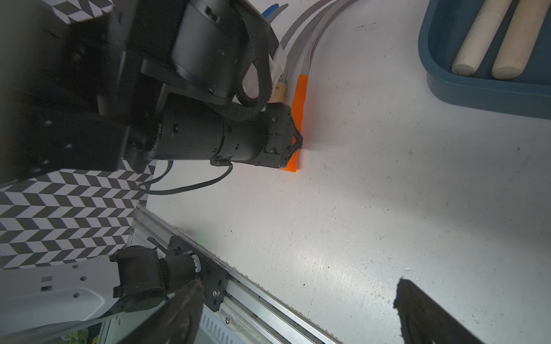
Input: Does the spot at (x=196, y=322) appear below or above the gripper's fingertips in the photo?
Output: Below
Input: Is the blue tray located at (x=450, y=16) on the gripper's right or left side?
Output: Right
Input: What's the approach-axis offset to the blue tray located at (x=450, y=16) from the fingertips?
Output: 22.3 centimeters
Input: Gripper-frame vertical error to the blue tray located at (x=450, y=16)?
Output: Up by 14.4 centimeters
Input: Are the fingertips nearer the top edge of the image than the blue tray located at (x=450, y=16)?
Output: No
